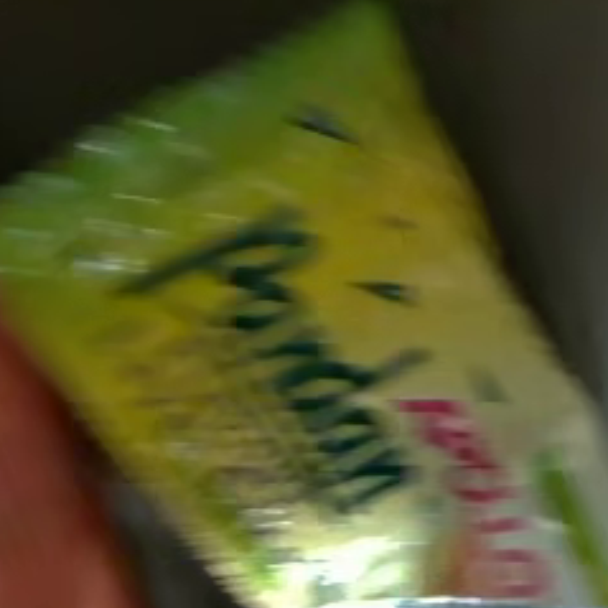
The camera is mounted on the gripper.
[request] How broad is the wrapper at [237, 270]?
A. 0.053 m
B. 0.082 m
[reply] A
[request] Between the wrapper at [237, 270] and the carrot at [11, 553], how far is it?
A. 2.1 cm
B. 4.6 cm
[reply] B
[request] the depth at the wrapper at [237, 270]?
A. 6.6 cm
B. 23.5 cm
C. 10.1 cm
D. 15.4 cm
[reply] C
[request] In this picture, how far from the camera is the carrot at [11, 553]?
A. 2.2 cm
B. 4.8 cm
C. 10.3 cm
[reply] C
